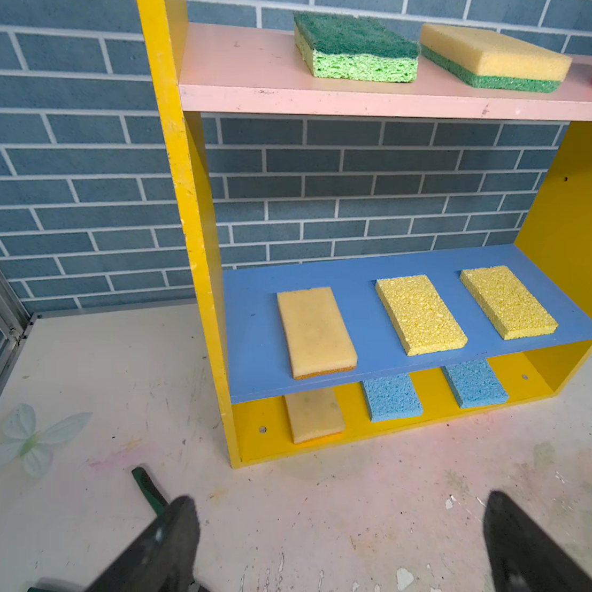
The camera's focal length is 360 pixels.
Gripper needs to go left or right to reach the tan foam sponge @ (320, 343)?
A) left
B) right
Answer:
A
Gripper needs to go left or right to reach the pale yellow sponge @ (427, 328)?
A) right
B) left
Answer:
A
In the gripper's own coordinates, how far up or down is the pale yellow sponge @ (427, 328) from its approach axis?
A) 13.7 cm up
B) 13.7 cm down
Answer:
B
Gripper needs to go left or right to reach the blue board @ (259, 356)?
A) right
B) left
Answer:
B
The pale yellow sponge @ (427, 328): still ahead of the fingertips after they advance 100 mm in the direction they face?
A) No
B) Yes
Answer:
B
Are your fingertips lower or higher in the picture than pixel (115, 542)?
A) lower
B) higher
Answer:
B
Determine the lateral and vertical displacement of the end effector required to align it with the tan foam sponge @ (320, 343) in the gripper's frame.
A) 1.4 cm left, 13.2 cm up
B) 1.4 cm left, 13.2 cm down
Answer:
B
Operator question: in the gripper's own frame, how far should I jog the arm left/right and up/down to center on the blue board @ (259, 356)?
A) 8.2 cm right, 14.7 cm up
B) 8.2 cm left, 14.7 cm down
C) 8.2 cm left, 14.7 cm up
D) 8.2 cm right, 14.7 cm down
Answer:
B
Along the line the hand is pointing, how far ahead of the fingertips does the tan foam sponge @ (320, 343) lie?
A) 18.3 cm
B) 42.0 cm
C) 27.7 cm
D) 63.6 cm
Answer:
C
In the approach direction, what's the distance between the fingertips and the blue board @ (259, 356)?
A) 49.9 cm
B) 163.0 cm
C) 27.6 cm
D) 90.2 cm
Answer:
C
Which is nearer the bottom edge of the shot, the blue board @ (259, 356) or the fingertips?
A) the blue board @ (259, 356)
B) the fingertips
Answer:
B
